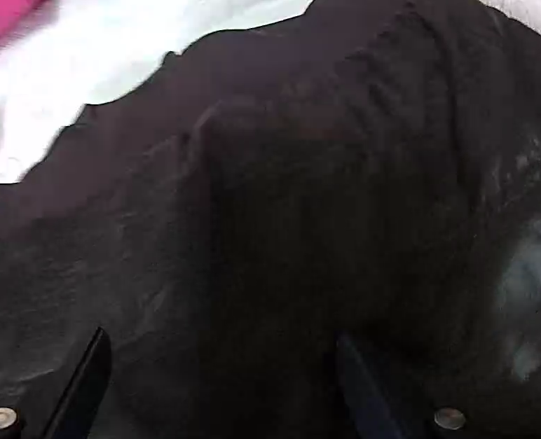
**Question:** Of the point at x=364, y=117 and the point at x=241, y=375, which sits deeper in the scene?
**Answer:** point at x=364, y=117

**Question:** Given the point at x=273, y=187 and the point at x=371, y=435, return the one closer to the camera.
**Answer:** point at x=371, y=435

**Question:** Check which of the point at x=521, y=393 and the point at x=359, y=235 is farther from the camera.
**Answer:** point at x=359, y=235

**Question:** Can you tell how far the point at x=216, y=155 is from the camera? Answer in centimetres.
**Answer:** 14.7

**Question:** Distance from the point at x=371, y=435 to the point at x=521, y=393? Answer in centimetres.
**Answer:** 4.5

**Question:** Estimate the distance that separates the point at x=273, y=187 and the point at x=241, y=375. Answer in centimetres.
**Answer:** 5.9

